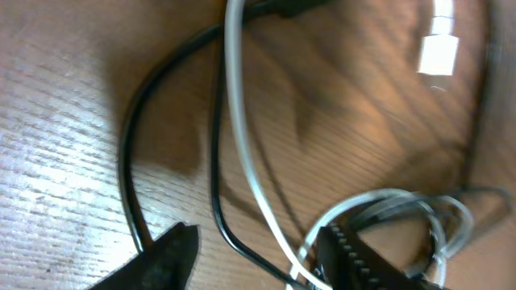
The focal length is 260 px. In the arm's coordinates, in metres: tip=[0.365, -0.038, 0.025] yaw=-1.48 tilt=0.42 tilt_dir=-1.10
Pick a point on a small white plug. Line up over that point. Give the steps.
Small white plug: pixel (439, 52)
Spot straight below the gripper: (230, 196)
Error right in the image ≈ 0.119 m
Error up in the image ≈ 0.069 m
Image right, in the arm's axes = (cos(yaw), sin(yaw)) = (cos(-1.48), sin(-1.48)) = (0.091, -0.996)
Image up, in the arm's axes = (-sin(yaw), cos(yaw)) = (0.996, 0.091)
Move = error right × image right + error up × image up = 0.119 × (0.091, -0.996) + 0.069 × (0.996, 0.091) = (0.080, -0.112) m
Goal = tip + move = (0.365, -0.038) + (0.080, -0.112) = (0.445, -0.150) m
Length of the move = √(0.080² + (-0.112)²) = 0.138 m
Lined up already (within 0.02 m)? 0.138 ≥ 0.02, so no
